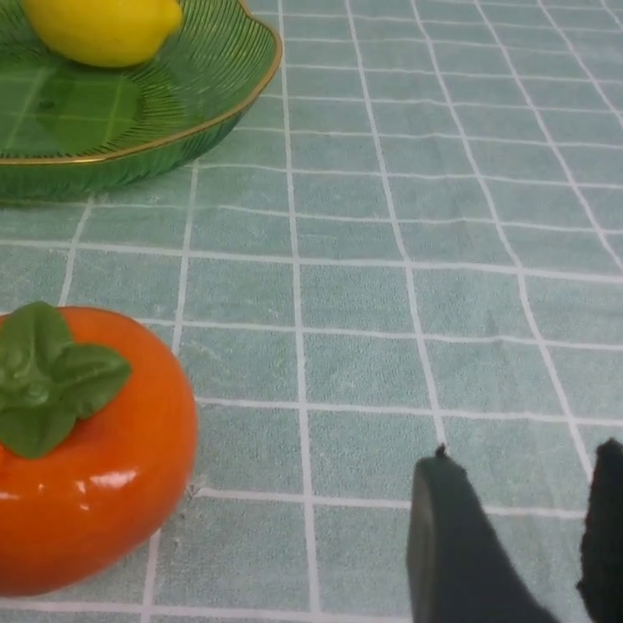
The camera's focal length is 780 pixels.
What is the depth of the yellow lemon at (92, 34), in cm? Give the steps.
Actual size ≈ 7.7 cm
Edge pixels: (36, 34), (171, 34)
Size in the image = 171 - 36 = 135 px
Distance = focal length · actual size / size in the image = 780 · 7.7 / 135 = 44.5 cm
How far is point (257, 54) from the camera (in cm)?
42.3
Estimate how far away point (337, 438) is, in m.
0.28
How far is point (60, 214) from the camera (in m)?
0.36
